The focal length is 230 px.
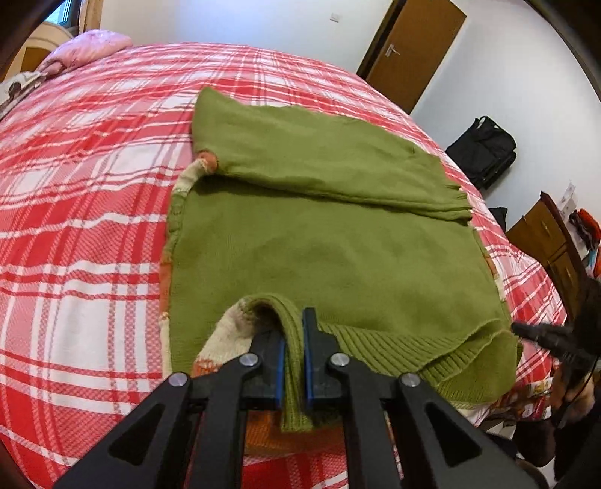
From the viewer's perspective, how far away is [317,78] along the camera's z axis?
0.574 metres

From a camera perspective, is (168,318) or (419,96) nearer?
(168,318)

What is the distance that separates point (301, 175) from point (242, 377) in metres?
0.166

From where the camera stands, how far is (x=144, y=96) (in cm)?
26.0

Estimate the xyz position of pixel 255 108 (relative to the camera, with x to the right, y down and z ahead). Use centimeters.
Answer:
(-5.5, -21.1, 27.6)

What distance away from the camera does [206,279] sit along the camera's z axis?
12.8 centimetres

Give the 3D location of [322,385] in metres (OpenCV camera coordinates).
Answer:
(0.010, 0.044, 0.069)

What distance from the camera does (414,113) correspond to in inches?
85.43

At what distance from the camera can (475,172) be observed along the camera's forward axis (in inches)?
54.27

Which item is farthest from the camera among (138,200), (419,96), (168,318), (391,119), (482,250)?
(419,96)

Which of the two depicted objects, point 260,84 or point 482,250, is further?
point 260,84

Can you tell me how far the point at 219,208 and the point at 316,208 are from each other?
0.081 m

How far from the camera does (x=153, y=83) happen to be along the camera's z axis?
0.301 meters

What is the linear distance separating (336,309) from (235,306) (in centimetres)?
6.8

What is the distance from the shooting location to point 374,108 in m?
0.523

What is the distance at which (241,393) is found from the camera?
6.3cm

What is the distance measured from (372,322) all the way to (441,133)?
2.695 meters

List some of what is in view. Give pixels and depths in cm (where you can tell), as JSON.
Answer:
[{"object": "green knitted sweater", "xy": [319, 245], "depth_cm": 17.0}, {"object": "band", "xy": [388, 350]}, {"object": "black bag", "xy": [484, 151]}, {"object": "brown door", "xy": [413, 49]}, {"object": "wooden dresser", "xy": [544, 241]}, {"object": "ribbed hem", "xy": [293, 361], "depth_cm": 8.6}]
